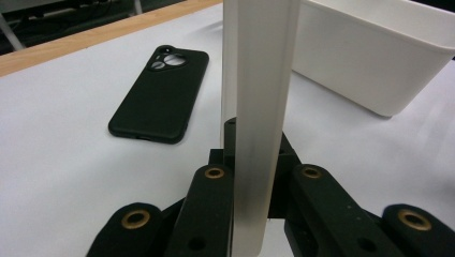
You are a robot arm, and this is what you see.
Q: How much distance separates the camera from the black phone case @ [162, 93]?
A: It's 26.7cm away.
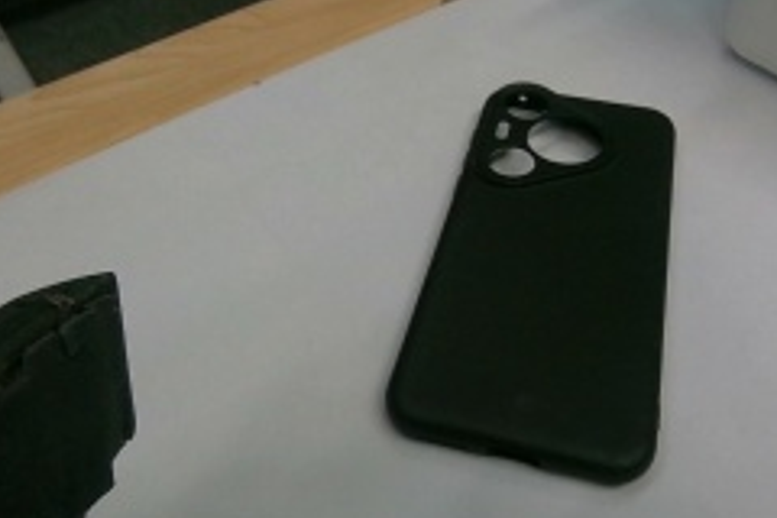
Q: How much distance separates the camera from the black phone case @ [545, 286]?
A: It's 22.8cm away.
